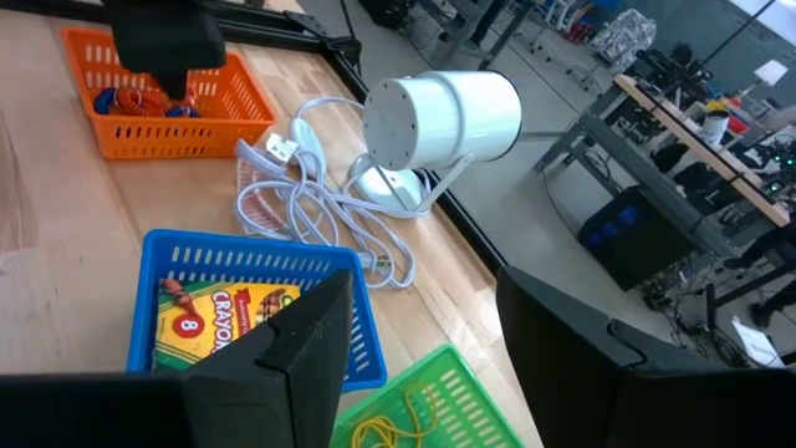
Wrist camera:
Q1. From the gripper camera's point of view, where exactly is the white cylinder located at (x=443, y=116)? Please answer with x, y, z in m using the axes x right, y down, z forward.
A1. (0.045, -0.101, 0.388)

